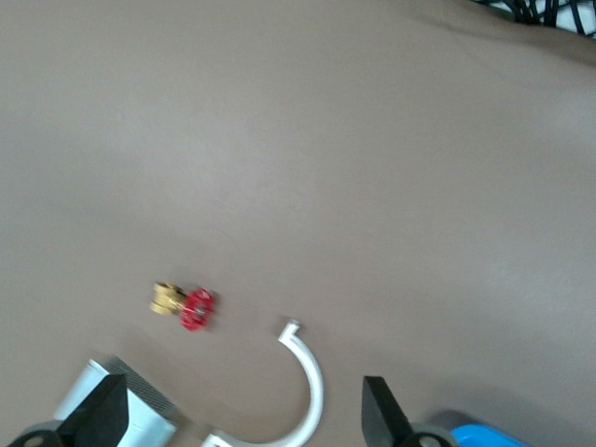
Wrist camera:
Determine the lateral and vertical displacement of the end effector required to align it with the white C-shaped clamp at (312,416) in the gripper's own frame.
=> Before approaching the white C-shaped clamp at (312,416), the arm must first move 0.059 meters right and 0.162 meters down.
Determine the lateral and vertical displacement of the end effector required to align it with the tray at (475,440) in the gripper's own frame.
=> Before approaching the tray at (475,440), the arm must first move 0.245 meters right and 0.185 meters down.
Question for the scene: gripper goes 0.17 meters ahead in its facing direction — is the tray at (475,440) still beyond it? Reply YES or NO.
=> YES
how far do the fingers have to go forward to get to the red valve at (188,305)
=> The forward offset of the red valve at (188,305) from the gripper's fingertips along the tool axis is 0.297 meters.
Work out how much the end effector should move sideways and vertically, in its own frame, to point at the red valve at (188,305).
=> To line the gripper up with the red valve at (188,305) in its own frame, it should move 0.084 meters left and 0.032 meters down.
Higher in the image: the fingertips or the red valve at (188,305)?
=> In the image, the red valve at (188,305) appears higher than the fingertips.
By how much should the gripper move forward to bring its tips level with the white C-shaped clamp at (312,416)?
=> Only counting the approach direction, the white C-shaped clamp at (312,416) is forward of the fingertip plane by 0.288 meters.
